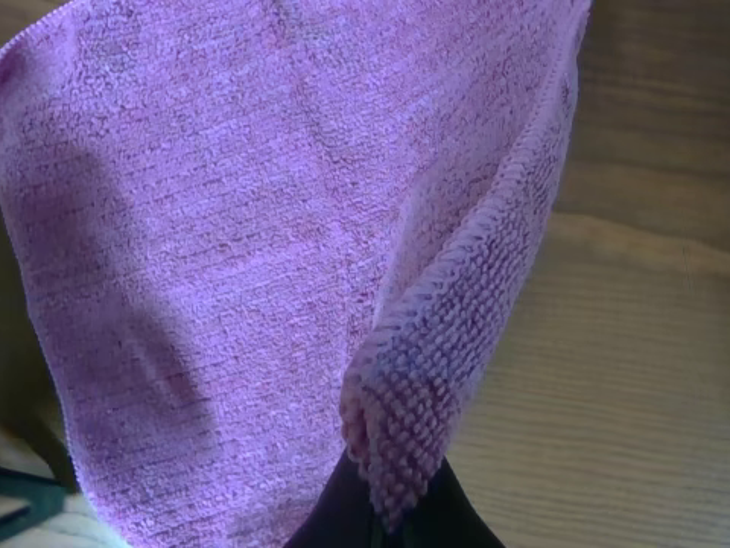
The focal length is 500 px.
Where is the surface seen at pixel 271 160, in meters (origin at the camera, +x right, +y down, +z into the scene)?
(-0.041, -0.050, 0.220)

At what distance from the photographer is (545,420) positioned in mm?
236

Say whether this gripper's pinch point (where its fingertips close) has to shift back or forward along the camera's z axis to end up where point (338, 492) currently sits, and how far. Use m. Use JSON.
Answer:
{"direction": "back", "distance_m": 0.027}

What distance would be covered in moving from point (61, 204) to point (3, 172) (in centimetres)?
3.1

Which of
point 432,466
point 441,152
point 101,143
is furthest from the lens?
point 101,143

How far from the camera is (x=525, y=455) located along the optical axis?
0.237 m

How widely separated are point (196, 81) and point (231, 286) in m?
0.093

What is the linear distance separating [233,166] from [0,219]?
0.387 feet

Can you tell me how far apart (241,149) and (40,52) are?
0.330ft

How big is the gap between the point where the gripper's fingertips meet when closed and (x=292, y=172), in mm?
151

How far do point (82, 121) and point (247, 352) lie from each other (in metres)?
0.127

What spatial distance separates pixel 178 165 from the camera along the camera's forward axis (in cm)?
22.2

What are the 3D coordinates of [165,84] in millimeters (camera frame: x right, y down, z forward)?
(-89, -85, 223)

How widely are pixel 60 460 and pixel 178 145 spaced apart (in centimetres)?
16.4

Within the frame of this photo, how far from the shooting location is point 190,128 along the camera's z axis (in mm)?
223

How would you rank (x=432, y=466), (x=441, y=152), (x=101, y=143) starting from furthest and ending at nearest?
(x=101, y=143), (x=441, y=152), (x=432, y=466)

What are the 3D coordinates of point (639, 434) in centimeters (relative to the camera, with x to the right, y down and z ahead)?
(13.4, 7.8, 23.4)

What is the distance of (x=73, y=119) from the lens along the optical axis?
0.734 feet

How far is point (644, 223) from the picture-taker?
227mm

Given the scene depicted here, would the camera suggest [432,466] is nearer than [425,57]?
Yes

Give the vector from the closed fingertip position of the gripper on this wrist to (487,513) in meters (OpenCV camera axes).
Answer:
(0.057, 0.084, 0.145)

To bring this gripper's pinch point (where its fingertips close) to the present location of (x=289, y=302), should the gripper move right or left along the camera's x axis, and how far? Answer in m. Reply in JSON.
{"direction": "left", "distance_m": 0.037}

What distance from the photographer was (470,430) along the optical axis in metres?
0.237

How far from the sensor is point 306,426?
21.9 cm

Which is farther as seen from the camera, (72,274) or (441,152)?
(72,274)

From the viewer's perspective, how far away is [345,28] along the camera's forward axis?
220 mm
